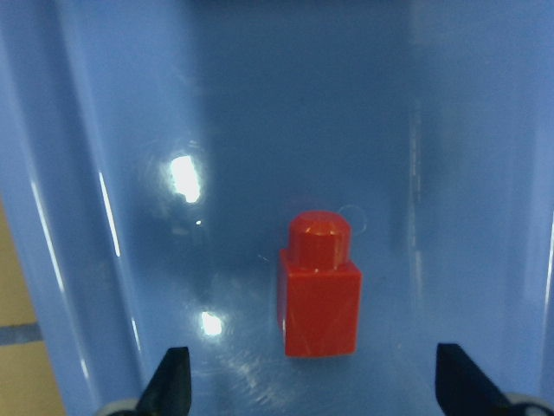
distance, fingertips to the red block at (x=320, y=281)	3 centimetres
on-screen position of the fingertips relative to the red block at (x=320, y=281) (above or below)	below
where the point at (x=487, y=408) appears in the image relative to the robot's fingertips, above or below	below
